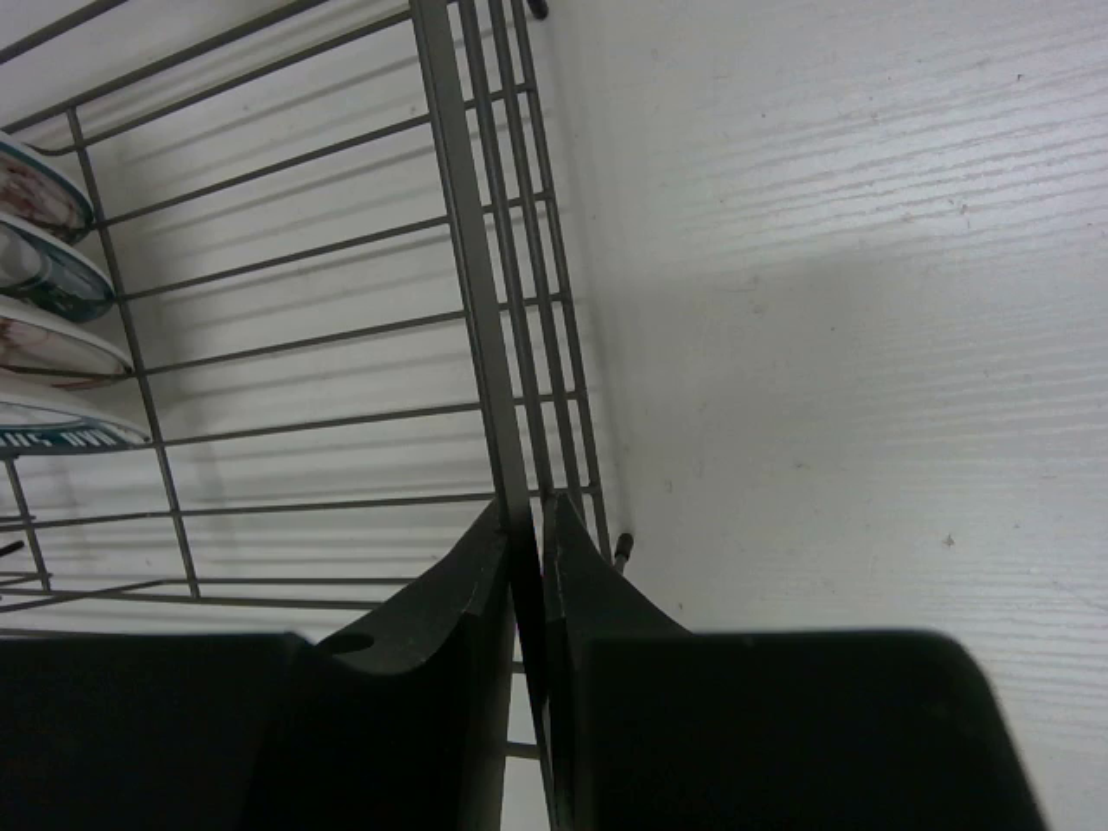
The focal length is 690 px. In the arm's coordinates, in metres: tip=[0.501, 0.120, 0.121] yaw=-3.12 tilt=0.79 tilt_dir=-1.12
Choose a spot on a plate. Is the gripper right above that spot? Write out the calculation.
Plate: pixel (44, 272)
Going straight down, the gripper lands at: (641, 438)
Offset right in the image: about -0.194 m
Offset up in the image: about 0.057 m
Image right, in the arm's axes = (cos(yaw), sin(yaw)) = (cos(-3.12), sin(-3.12)) = (-1.000, -0.022)
Image up, in the arm's axes = (-sin(yaw), cos(yaw)) = (0.022, -1.000)
Move = offset right * image right + offset up * image up = -0.194 * (-1.000, -0.022) + 0.057 * (0.022, -1.000) = (0.195, -0.053) m
Target = tip + move = (0.501, 0.120) + (0.195, -0.053) = (0.696, 0.067) m
Length of the move = sqrt(0.195^2 + (-0.053)^2) = 0.202 m
Lined up (within 0.02 m)? 0.202 >= 0.02, so no
